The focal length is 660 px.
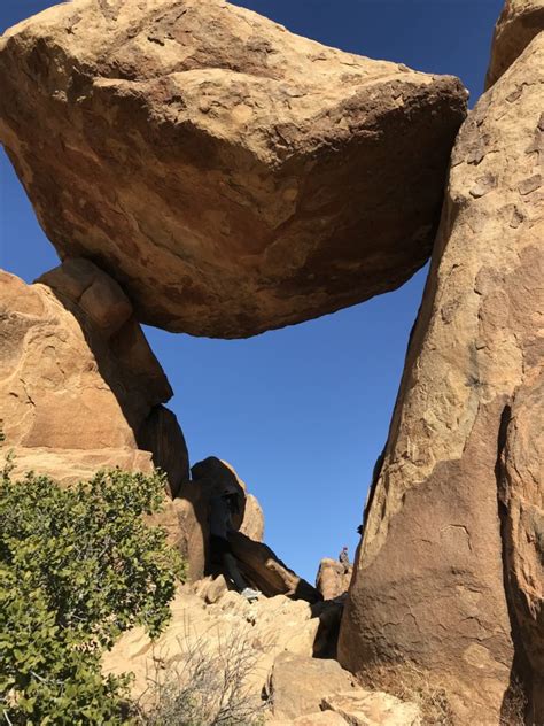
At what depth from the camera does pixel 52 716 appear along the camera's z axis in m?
4.10

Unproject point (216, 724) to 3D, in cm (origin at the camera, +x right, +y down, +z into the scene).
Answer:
(-44, 287, 527)

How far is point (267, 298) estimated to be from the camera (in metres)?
11.8

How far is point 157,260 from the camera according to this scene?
11.4m

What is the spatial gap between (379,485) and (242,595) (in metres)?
3.80

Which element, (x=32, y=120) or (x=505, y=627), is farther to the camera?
(x=32, y=120)

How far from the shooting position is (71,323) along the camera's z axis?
433 inches

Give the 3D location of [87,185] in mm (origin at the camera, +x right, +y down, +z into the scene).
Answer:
(-2973, -2862, 10688)

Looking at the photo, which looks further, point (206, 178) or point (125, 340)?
point (125, 340)

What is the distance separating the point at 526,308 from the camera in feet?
21.4

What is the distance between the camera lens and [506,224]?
7035mm

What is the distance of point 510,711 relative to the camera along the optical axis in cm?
516

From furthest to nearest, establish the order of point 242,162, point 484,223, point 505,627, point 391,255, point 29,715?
point 391,255, point 242,162, point 484,223, point 505,627, point 29,715

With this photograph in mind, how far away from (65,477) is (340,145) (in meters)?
6.01

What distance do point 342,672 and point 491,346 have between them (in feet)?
11.4

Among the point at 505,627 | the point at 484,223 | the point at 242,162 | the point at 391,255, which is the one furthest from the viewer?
the point at 391,255

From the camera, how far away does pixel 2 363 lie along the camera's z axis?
9812mm

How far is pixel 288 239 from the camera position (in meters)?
10.3

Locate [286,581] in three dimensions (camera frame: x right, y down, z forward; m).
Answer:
(0.27, 4.14, 12.54)

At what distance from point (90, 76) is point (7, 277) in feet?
10.9

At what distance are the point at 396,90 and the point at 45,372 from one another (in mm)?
6495

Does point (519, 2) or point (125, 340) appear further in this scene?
point (125, 340)

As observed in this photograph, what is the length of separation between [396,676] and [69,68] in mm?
8484
